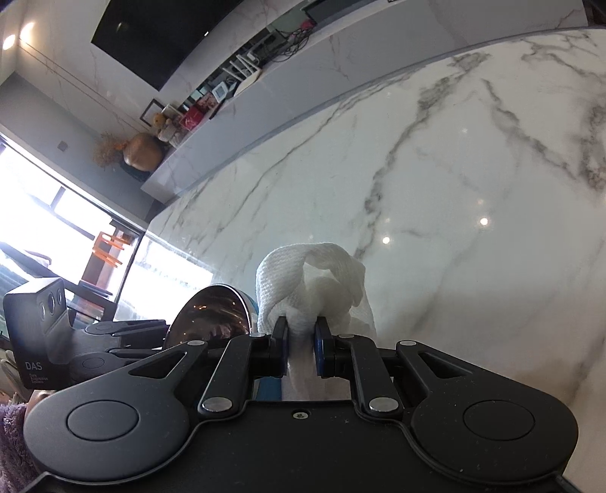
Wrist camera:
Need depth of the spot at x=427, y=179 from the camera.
From the viewpoint of this photo, the spot at x=427, y=179 is 0.220 m away.
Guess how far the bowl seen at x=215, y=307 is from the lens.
Seen from the camera, the bowl seen at x=215, y=307 lies at a depth of 0.213 m.
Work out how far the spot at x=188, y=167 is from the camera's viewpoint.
The distance from the camera to the spot at x=188, y=167 is 2.005 m.
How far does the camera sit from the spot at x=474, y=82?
The depth of the spot at x=474, y=82 is 0.225 m.
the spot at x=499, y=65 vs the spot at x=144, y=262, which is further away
Seen from the camera, of the spot at x=499, y=65 and the spot at x=144, y=262 the further one is the spot at x=144, y=262.
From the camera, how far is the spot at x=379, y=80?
The camera is separated from the spot at x=379, y=80 by 1.139 m.
